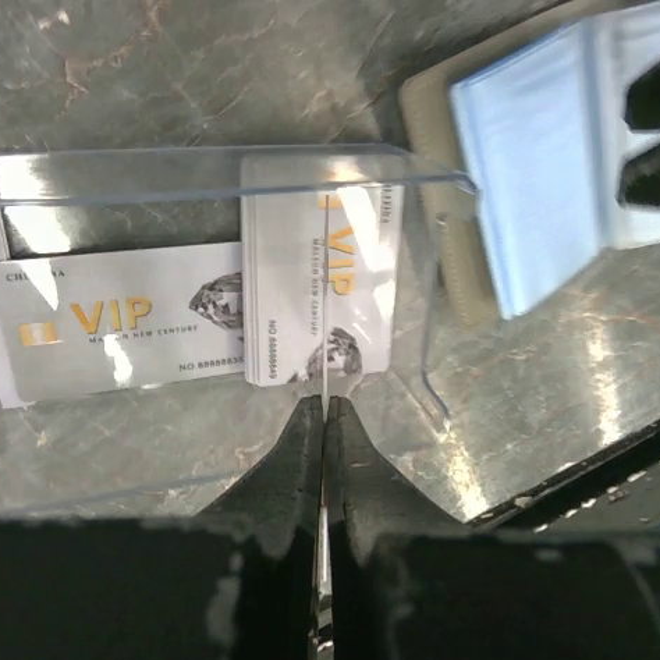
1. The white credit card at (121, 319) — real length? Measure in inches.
3.3 inches end to end.
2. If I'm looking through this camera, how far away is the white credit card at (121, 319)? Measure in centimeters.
I'd say 22.3 centimeters.
